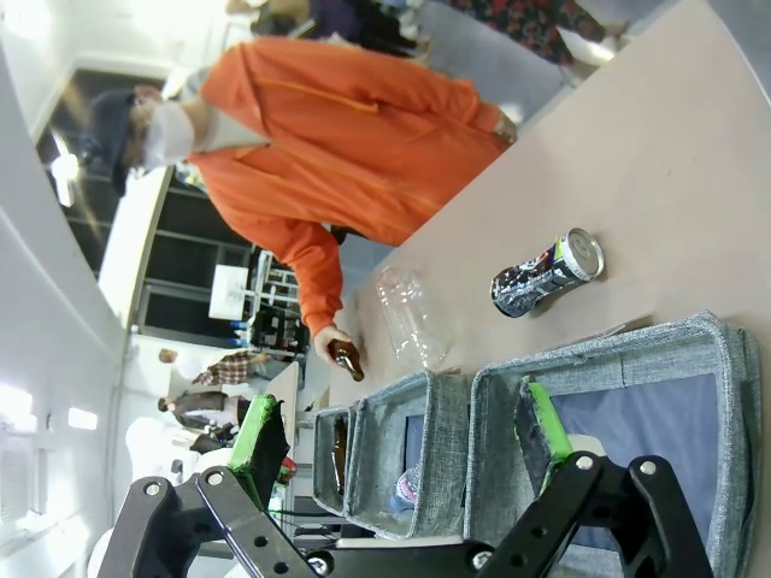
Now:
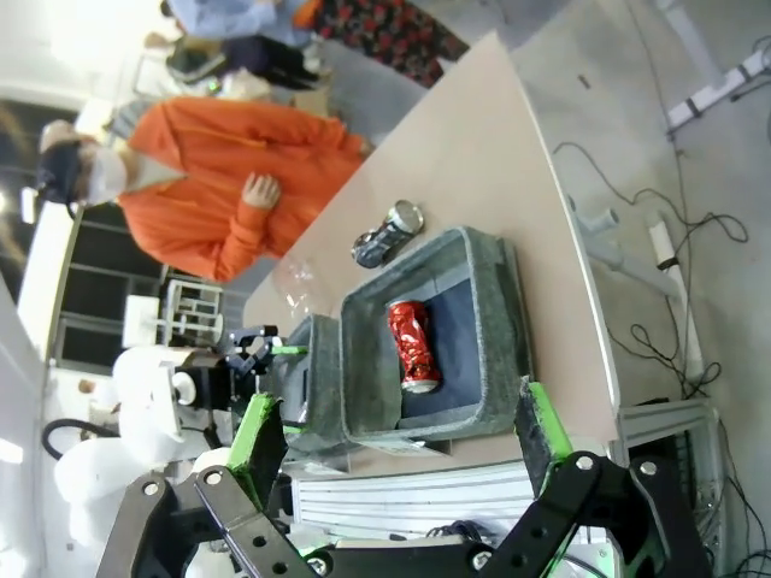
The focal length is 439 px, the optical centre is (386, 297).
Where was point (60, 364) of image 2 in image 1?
[143, 330]
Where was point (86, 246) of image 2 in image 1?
[173, 213]
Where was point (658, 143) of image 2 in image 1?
out of view
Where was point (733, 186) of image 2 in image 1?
out of view
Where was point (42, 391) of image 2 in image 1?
[123, 358]
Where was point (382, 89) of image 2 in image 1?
[489, 58]
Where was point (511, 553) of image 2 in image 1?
on the gripper
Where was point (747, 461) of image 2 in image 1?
out of view
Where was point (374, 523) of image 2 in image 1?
out of view
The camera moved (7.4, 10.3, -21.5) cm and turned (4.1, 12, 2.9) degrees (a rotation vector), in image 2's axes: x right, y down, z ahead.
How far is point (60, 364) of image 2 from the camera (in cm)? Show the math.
Same point in image 1: (143, 330)
Lens distortion: too large to triangulate
Estimated depth ≈ 449.2 cm
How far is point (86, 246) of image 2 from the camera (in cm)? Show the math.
Same point in image 1: (173, 213)
Lens distortion: too large to triangulate
Estimated depth ≈ 516.0 cm
